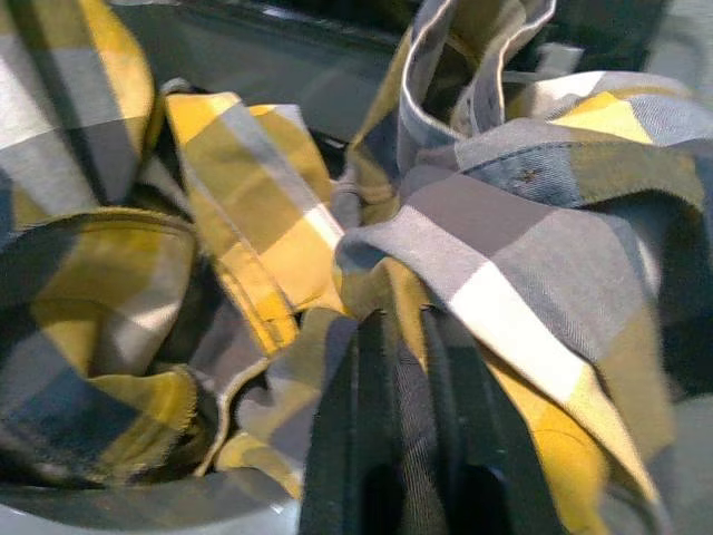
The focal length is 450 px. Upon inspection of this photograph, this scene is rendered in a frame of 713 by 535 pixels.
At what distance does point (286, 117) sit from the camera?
22.6 centimetres

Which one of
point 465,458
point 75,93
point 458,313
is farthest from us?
point 75,93

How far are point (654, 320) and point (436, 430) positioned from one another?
0.221 ft

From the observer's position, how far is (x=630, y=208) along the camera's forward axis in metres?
0.107

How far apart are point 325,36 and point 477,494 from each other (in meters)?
0.277

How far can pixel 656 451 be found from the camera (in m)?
0.100

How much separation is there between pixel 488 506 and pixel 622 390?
0.055m

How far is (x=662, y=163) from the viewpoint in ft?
0.348

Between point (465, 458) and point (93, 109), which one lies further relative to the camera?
point (93, 109)

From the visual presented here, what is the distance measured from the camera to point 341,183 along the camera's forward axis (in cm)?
23.0

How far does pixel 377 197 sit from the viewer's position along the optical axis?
0.224 meters

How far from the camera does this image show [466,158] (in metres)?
0.125

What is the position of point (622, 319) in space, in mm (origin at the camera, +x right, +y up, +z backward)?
(61, -13, -103)

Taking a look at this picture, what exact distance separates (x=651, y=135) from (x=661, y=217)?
0.114 ft

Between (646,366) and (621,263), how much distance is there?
24 millimetres

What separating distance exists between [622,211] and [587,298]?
2.4 cm

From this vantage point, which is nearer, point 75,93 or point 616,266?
point 616,266

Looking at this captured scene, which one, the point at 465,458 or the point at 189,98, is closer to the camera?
the point at 465,458

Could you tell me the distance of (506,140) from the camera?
12.0cm

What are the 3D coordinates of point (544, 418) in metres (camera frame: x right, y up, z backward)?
(0.039, -0.032, -0.093)

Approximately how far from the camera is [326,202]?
22.4 cm

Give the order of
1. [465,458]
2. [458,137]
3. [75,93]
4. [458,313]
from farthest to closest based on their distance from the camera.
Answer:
[75,93], [458,137], [458,313], [465,458]

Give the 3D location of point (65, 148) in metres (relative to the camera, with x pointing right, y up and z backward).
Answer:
(-0.113, 0.044, -0.174)
